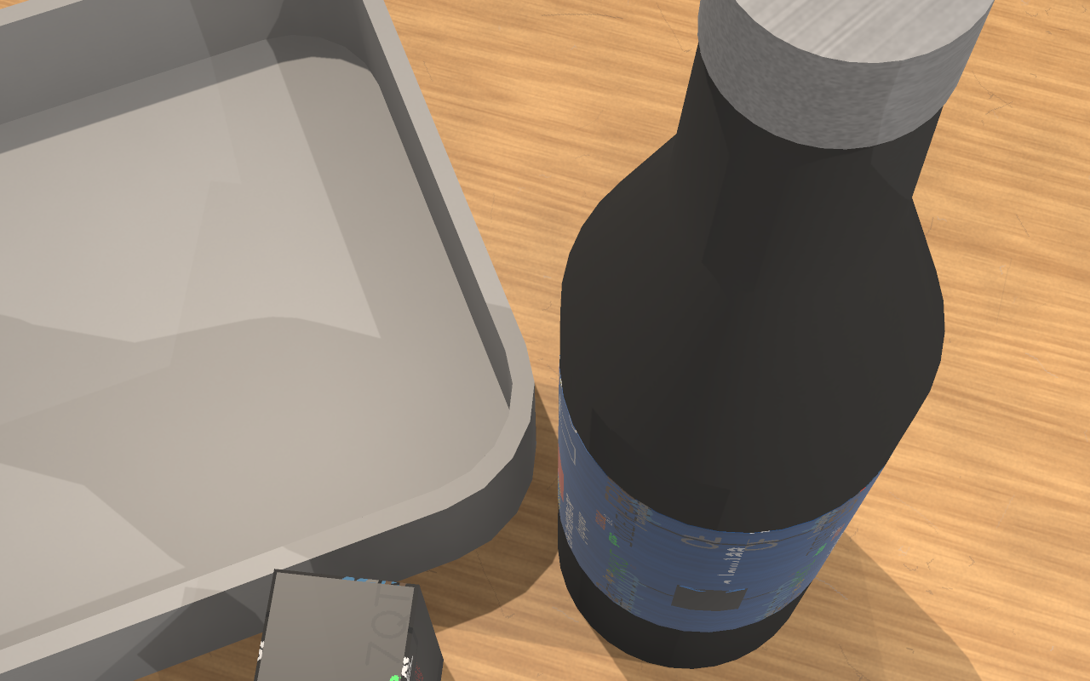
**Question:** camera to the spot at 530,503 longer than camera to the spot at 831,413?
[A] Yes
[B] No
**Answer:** A

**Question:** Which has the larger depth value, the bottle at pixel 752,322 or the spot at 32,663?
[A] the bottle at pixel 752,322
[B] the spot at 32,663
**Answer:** B

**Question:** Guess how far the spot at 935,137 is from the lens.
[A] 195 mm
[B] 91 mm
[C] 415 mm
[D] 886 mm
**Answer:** C

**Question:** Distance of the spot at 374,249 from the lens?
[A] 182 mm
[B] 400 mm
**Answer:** B

